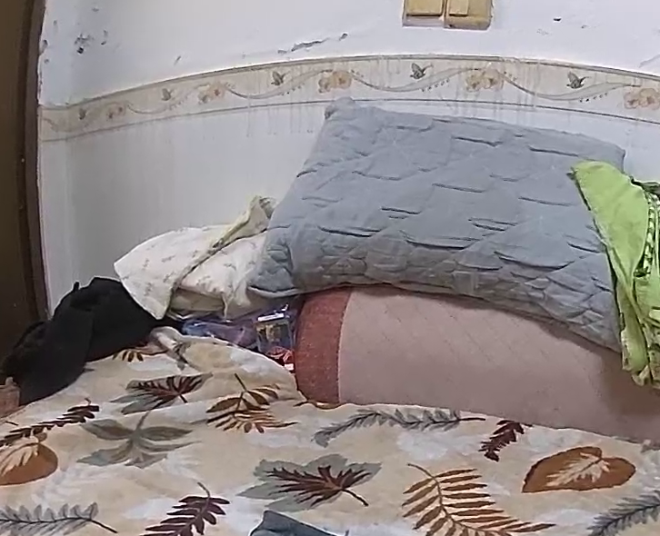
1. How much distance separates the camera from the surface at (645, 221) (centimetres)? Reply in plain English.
The picture puts the surface at (645, 221) at a depth of 69.9 cm.
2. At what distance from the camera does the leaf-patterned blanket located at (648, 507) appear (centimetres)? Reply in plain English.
The leaf-patterned blanket located at (648, 507) appears at a camera distance of 52.9 cm.
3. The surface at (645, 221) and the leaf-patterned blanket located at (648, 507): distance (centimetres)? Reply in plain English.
The distance from the surface at (645, 221) to the leaf-patterned blanket located at (648, 507) is 39.8 cm.
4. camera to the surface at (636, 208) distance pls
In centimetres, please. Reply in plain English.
Looking through the camera, the surface at (636, 208) is about 72.5 cm away.
